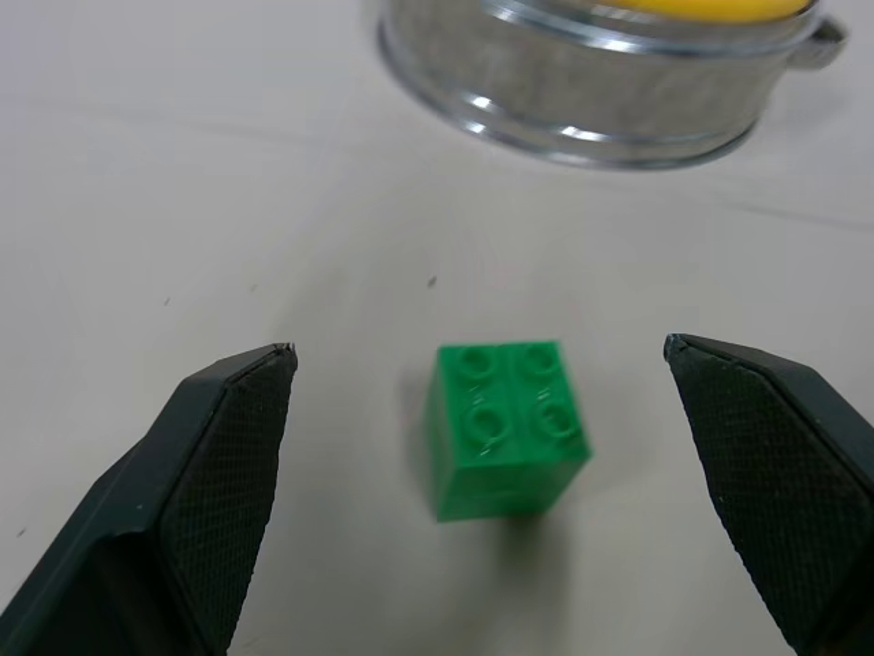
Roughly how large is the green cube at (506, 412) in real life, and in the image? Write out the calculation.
True span ≈ 4.4 cm
Edge pixels: (502, 343), (513, 514)
Span in the image = √((513 - 502)² + (514 - 343)²) = 171 px
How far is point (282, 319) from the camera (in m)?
0.171
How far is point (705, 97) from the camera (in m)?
0.232
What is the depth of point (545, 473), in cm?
12.1
